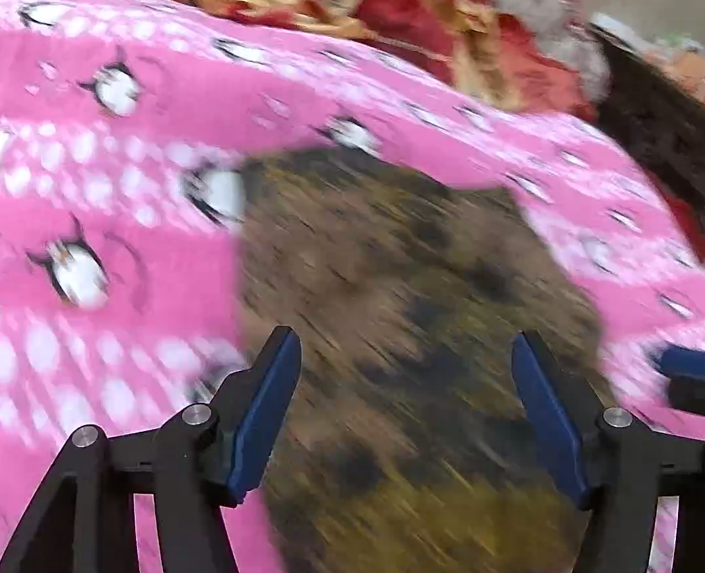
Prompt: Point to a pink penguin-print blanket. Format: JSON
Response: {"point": [79, 176]}

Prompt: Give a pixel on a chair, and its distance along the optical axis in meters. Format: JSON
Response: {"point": null, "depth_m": null}

